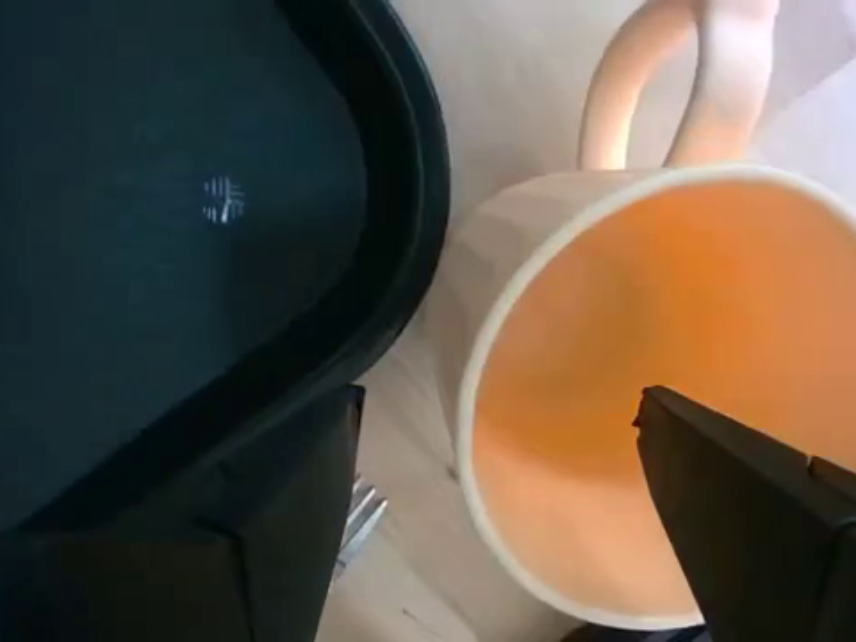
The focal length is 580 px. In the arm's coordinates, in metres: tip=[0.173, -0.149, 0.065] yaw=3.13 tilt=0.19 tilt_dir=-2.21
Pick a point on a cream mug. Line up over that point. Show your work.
Cream mug: at (625, 241)
Spot straight below the gripper: (464, 331)
Offset right in the picture ~ 0.045 m
Offset up in the picture ~ 0.029 m
Picture right, in the arm's axes = (cos(yaw), sin(yaw)) = (cos(3.13), sin(3.13)) = (-1.000, 0.012)
Picture up, in the arm's axes = (-sin(yaw), cos(yaw)) = (-0.012, -1.000)
Move = offset right * picture right + offset up * picture up = 0.045 * (-1.000, 0.012) + 0.029 * (-0.012, -1.000) = (-0.045, -0.028) m
Goal = tip + move = (0.173, -0.149) + (-0.045, -0.028) = (0.128, -0.177) m
Distance to move = sqrt((-0.045)**2 + (-0.028)**2) = 0.053 m
Lined up before the move (within 0.02 m)? 0.053 >= 0.02, so no
